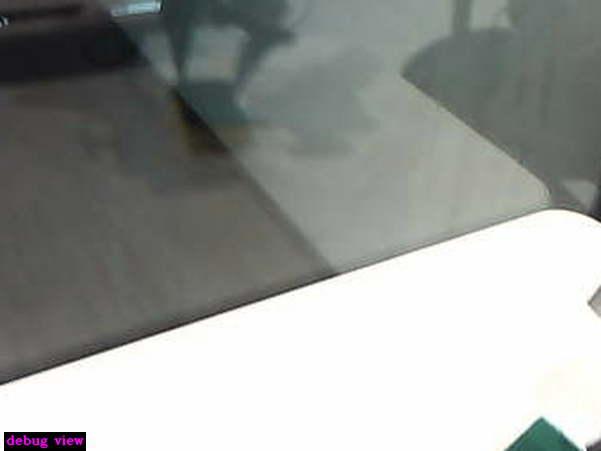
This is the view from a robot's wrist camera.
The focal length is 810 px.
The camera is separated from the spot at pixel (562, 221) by 84cm.
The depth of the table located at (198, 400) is 61cm.
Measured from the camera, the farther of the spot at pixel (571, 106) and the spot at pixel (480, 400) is the spot at pixel (571, 106).
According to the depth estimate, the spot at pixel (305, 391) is 62cm from the camera.
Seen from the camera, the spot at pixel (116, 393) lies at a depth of 61cm.
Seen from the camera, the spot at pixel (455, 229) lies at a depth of 83cm.
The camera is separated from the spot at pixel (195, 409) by 60cm.
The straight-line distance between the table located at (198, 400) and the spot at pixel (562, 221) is 44cm.
